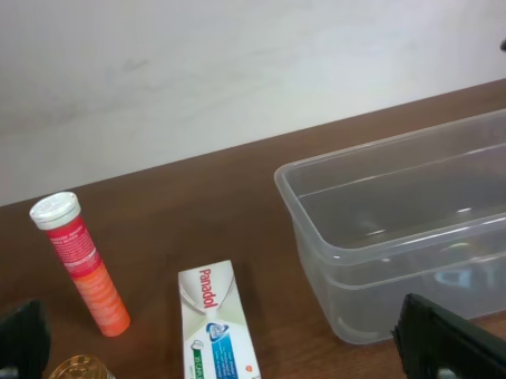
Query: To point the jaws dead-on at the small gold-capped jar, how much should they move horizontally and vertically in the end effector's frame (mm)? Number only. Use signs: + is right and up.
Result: -93, -137
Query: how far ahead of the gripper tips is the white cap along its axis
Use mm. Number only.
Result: 149
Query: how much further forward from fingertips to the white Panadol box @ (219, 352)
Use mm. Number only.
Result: 107
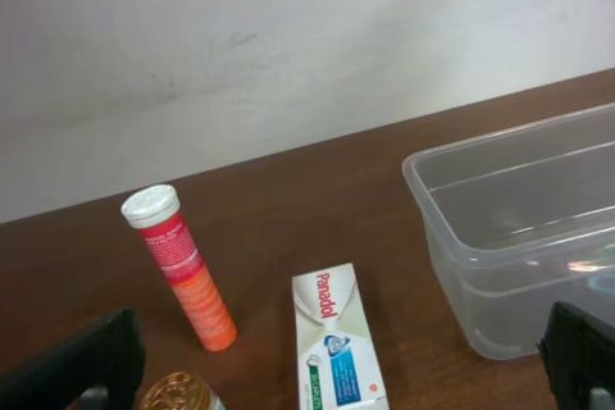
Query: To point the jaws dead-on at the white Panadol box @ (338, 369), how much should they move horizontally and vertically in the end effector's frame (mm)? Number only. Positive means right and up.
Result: -4, -145
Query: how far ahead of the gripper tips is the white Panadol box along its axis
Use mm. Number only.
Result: 107
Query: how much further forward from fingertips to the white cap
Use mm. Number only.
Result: 150
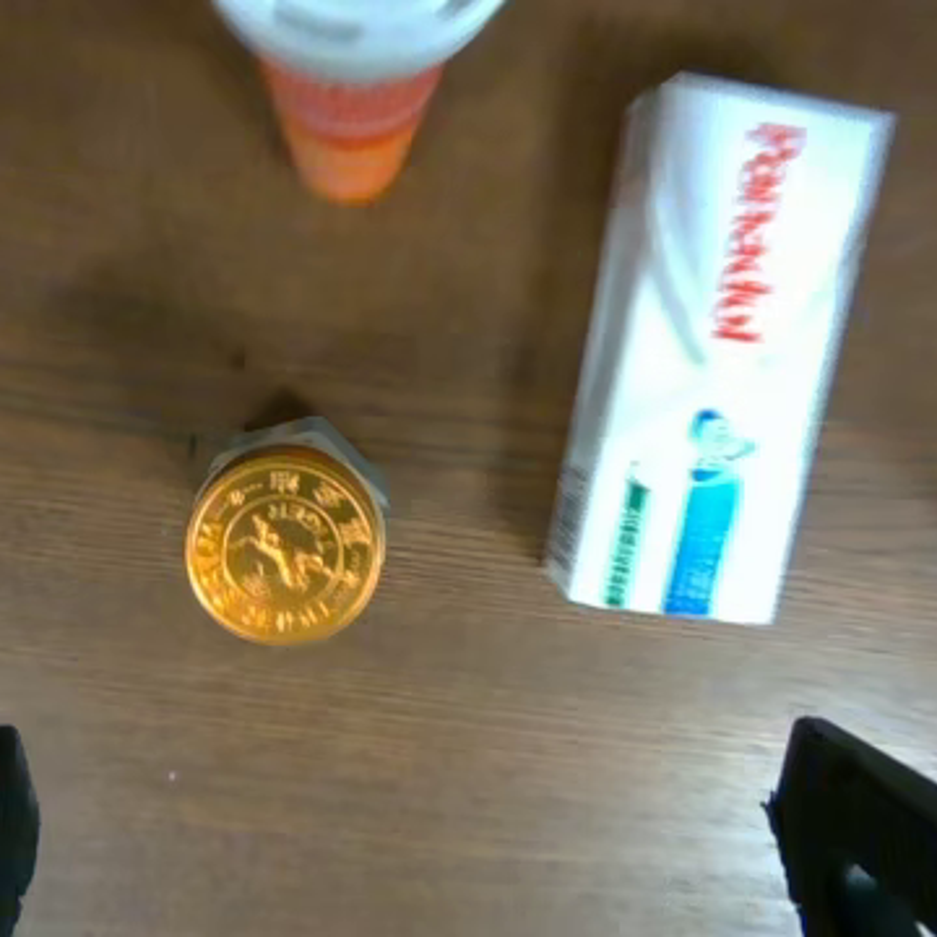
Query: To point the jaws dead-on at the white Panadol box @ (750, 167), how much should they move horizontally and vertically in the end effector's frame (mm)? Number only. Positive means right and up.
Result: 74, 51
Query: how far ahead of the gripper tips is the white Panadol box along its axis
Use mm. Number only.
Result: 123
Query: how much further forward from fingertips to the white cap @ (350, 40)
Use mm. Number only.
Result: 12
